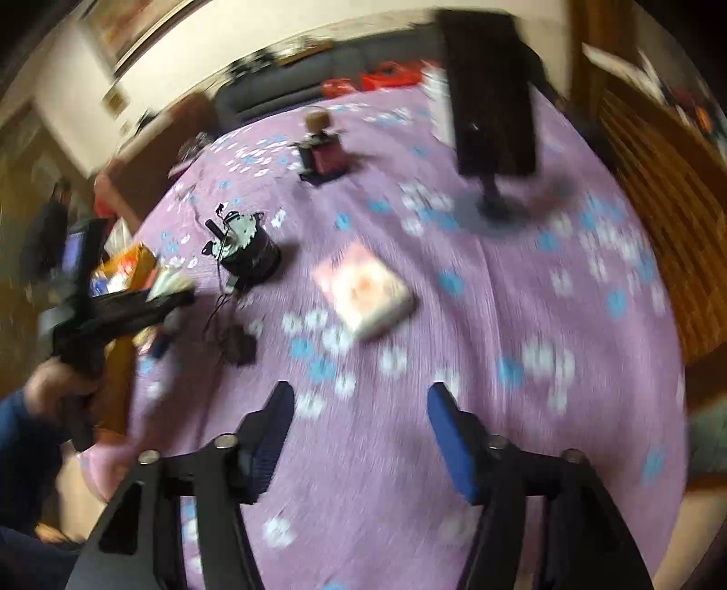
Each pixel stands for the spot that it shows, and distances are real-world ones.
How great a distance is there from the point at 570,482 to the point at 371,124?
1.712 feet

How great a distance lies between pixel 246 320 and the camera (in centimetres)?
26.4

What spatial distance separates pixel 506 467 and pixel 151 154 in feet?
5.878

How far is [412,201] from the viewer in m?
0.282

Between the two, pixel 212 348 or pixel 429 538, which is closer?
pixel 429 538

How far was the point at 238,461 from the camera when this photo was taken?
0.218ft

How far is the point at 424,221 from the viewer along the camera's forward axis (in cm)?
26.4

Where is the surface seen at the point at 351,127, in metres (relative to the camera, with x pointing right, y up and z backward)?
(-0.014, 0.326, -0.415)

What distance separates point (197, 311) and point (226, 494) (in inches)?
11.47

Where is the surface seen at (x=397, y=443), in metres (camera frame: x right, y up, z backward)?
(0.026, -0.091, -0.176)

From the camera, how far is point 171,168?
3.931 ft

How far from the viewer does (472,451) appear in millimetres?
70

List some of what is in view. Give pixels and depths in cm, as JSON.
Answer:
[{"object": "pink tissue pack", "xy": [365, 290], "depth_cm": 21.3}, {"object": "phone stand", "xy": [492, 105], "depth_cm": 15.8}]

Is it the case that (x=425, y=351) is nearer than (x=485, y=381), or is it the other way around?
(x=485, y=381)

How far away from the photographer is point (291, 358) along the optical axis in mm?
231

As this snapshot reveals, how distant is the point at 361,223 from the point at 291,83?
1.408 metres

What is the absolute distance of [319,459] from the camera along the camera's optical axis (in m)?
0.183

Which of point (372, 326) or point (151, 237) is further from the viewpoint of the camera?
point (151, 237)
